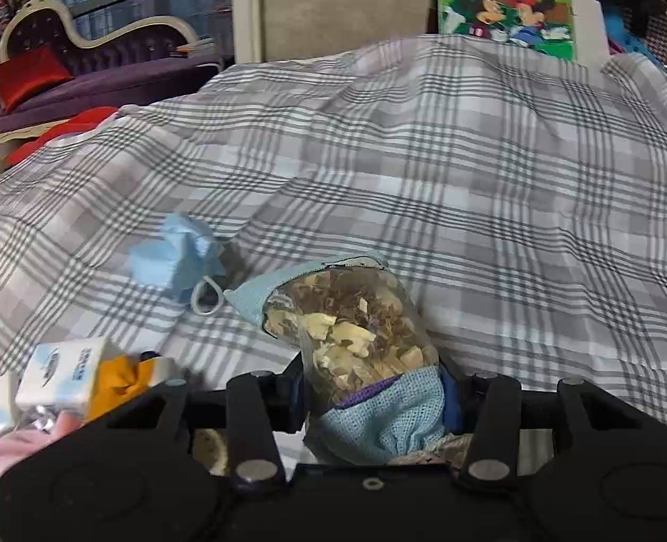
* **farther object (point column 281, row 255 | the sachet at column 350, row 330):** point column 281, row 255
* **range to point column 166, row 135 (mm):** 444
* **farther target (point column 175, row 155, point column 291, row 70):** point column 291, row 70
